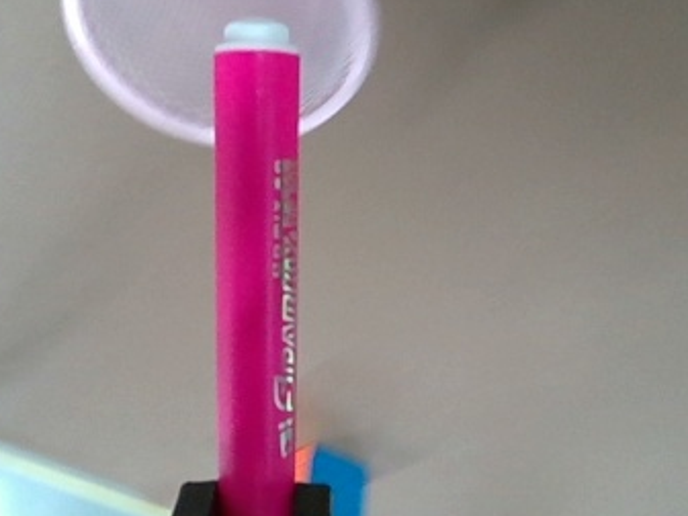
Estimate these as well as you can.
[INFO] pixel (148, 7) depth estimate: 0.243 m
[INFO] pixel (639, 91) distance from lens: 0.343 m
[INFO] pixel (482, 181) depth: 0.394 m
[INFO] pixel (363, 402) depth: 0.587 m
